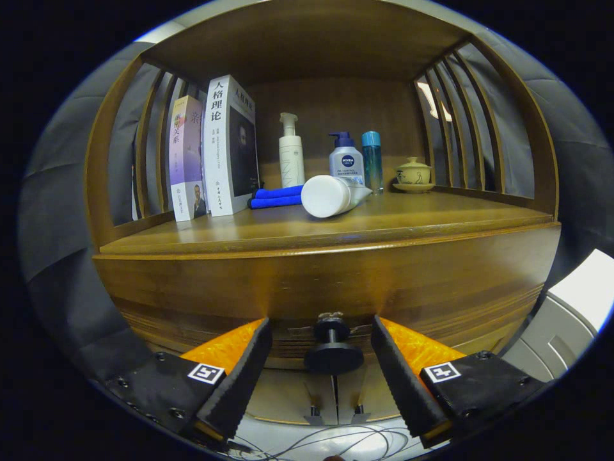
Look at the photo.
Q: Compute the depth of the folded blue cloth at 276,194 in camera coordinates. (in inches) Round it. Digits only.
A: 12
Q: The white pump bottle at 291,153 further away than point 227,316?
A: Yes.
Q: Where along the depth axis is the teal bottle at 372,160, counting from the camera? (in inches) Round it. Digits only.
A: 14
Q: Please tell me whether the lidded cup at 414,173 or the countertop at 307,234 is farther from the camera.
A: lidded cup
